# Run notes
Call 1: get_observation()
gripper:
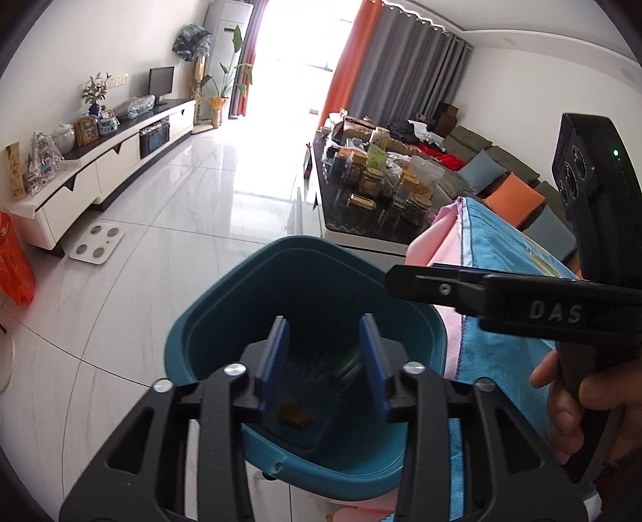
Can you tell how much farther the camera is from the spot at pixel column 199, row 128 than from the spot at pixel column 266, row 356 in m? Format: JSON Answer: {"estimate_m": 2.31}
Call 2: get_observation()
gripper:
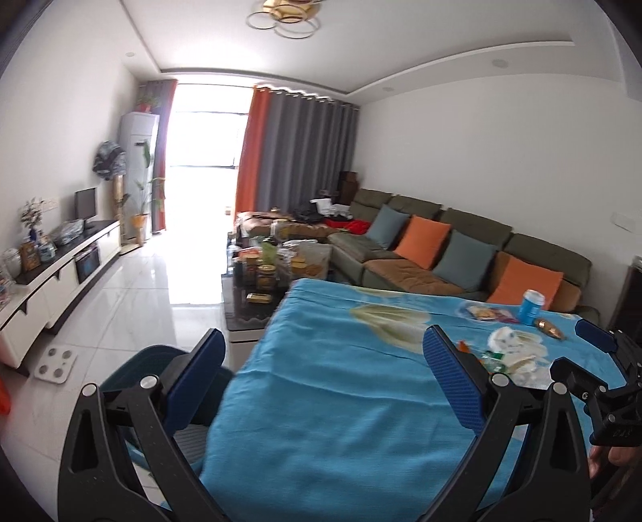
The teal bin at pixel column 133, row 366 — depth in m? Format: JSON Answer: {"estimate_m": 0.27}
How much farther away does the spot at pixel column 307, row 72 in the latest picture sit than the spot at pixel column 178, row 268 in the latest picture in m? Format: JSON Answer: {"estimate_m": 0.52}
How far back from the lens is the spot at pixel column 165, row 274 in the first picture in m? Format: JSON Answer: {"estimate_m": 0.92}
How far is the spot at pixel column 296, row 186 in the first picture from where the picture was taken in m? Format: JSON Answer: {"estimate_m": 1.89}
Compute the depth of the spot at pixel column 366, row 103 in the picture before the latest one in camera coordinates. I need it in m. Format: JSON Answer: {"estimate_m": 3.20}
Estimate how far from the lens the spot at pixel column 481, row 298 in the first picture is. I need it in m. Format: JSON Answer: {"estimate_m": 0.07}
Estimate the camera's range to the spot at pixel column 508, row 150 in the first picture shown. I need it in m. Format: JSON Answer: {"estimate_m": 2.05}
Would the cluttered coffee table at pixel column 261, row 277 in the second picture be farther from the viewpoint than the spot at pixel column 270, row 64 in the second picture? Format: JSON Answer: {"estimate": false}
